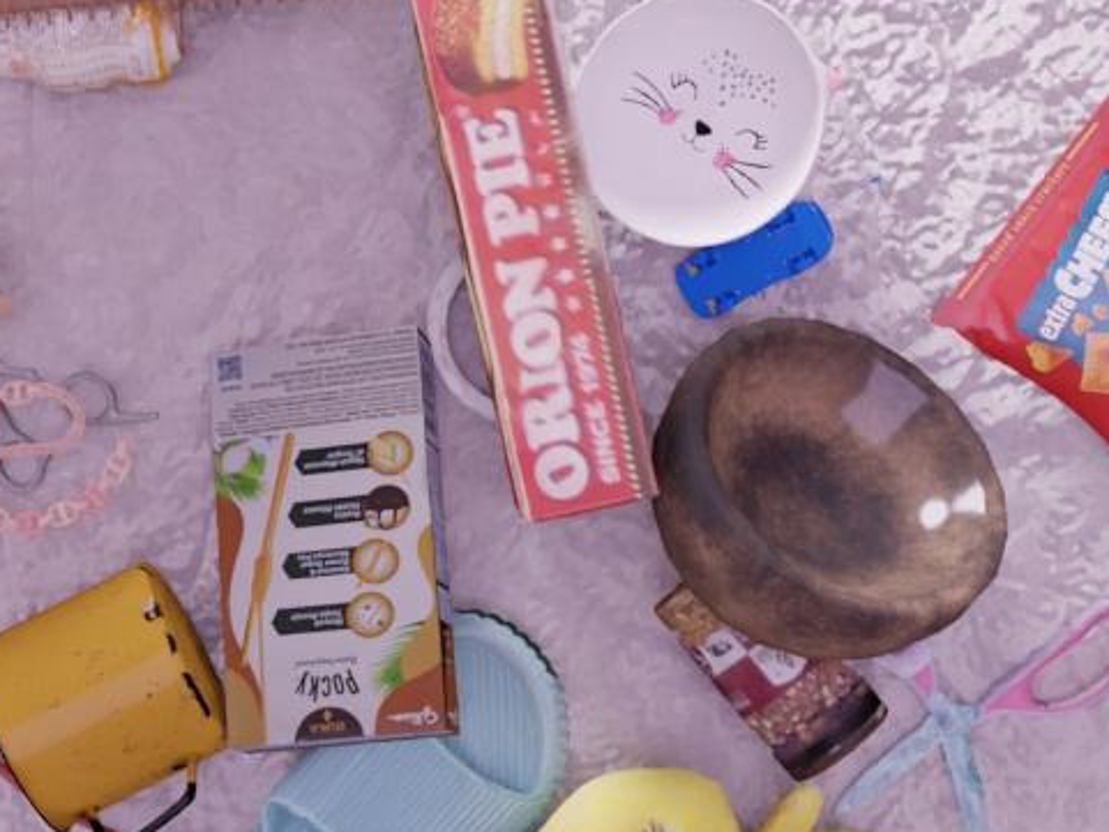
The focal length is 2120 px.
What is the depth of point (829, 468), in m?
0.915
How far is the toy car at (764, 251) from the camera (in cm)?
100.0
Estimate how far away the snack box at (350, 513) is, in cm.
97.5
